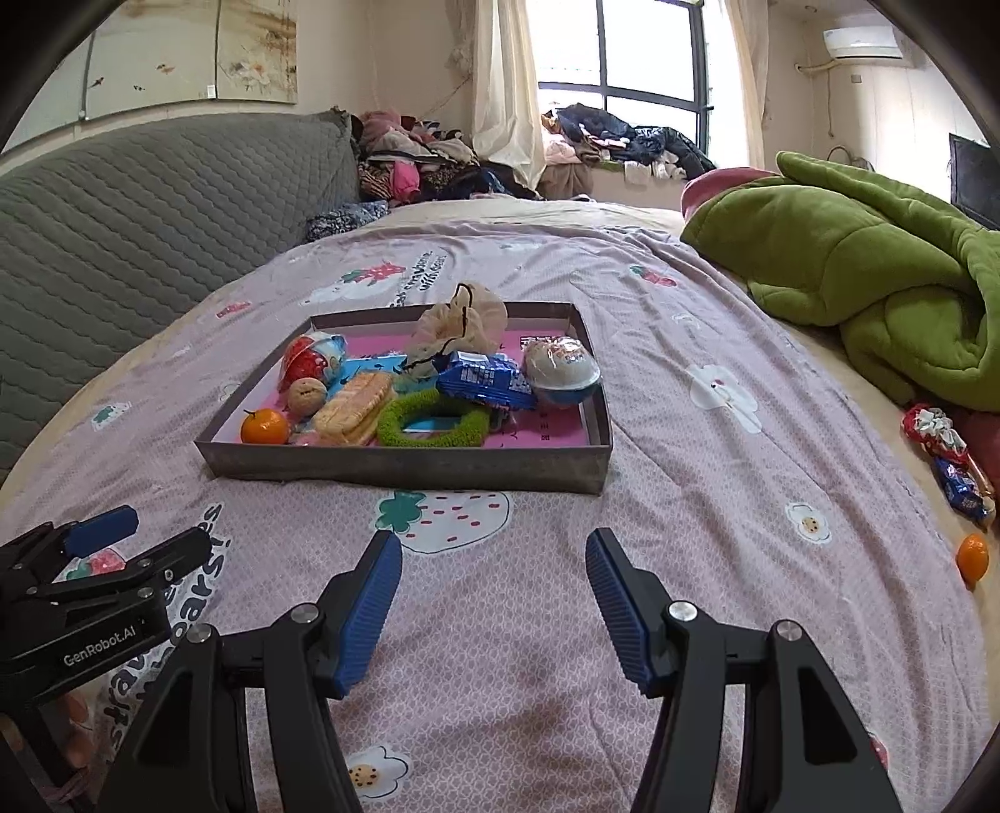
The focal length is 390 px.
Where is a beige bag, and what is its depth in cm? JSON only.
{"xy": [470, 323], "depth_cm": 30.4}
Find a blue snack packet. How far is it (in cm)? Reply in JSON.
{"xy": [474, 376], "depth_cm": 24.5}
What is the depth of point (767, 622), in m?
0.136
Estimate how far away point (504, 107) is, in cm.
173.4
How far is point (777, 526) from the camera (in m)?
0.178
